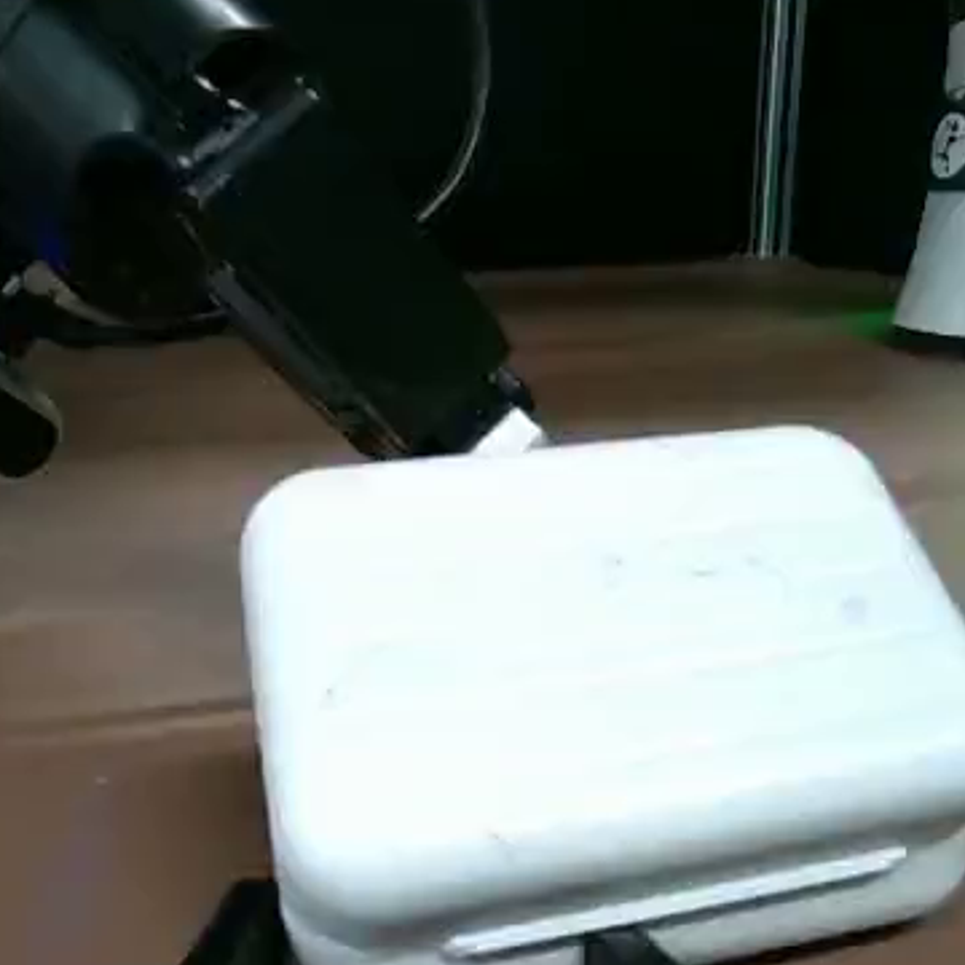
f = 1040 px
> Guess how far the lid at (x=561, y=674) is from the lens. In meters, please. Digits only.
0.148
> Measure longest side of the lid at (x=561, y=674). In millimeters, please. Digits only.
107
